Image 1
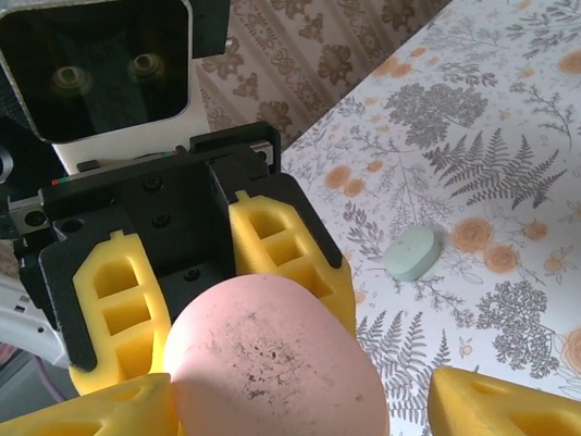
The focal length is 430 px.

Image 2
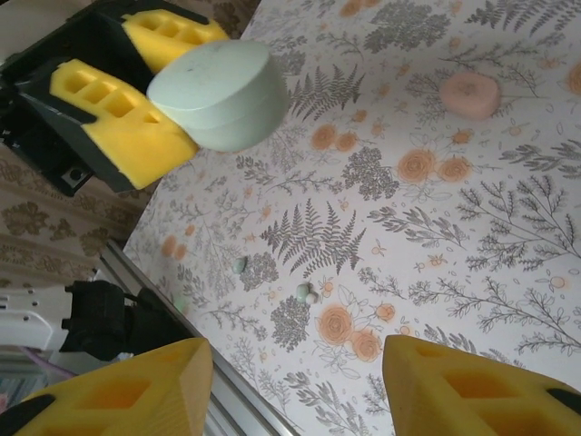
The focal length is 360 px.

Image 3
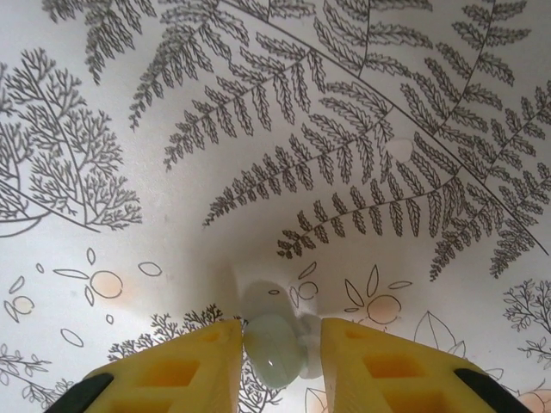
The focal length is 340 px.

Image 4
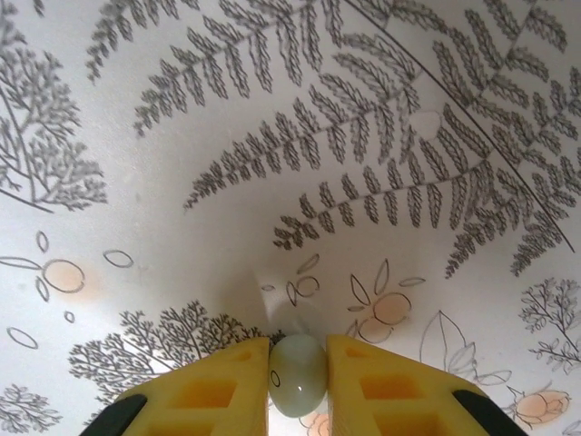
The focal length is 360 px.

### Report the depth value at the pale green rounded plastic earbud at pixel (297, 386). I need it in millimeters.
84

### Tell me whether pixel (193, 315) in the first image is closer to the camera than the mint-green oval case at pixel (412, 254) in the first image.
yes

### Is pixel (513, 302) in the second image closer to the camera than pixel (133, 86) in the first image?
no

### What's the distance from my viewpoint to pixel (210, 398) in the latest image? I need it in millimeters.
73

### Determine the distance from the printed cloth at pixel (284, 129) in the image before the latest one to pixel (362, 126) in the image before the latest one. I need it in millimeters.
20

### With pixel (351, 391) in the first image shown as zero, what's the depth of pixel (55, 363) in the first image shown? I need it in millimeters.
324

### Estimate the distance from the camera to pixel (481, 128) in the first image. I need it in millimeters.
486

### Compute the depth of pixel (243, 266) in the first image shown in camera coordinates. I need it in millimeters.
138

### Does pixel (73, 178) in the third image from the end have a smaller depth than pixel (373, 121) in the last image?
no

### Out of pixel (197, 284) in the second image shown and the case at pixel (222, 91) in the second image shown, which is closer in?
case at pixel (222, 91) in the second image shown

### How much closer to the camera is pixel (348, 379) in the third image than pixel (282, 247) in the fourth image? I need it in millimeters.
21

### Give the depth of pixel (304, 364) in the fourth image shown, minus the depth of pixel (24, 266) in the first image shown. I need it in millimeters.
-57

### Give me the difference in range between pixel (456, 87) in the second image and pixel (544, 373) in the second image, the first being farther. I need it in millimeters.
102

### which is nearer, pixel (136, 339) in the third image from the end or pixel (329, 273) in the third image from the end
pixel (329, 273) in the third image from the end

